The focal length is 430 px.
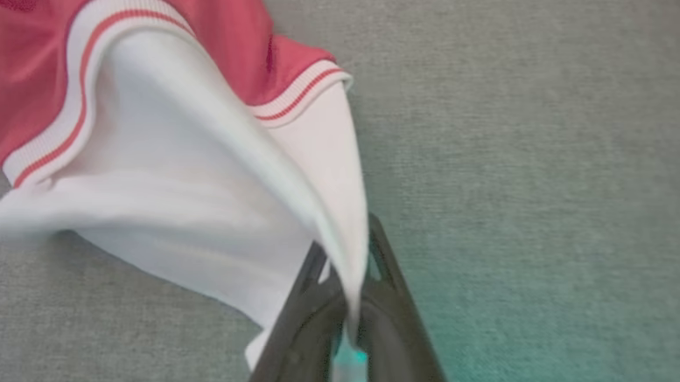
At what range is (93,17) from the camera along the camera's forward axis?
0.108 m

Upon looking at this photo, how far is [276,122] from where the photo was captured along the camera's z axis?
5.32 inches

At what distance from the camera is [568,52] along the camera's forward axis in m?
0.159

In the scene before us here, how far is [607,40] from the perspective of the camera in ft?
0.529

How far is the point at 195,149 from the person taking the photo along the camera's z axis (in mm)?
115

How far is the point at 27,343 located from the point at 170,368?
0.152 feet

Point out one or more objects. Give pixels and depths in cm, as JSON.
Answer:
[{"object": "white cloth", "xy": [195, 184], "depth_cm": 12.0}]

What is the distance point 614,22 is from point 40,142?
213 mm

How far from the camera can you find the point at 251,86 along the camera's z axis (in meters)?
0.147

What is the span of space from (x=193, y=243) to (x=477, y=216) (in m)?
0.083

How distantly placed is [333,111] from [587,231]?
83 mm

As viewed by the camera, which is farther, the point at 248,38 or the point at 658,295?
the point at 248,38

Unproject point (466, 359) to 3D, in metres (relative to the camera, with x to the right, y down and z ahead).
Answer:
(0.033, 0.045, 0.113)

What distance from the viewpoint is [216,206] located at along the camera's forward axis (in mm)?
116

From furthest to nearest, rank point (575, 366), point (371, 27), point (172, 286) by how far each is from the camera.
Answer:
1. point (371, 27)
2. point (172, 286)
3. point (575, 366)

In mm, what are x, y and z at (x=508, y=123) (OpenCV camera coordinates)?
(57, -23, 146)

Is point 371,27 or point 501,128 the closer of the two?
point 501,128

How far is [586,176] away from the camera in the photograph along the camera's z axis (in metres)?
0.134
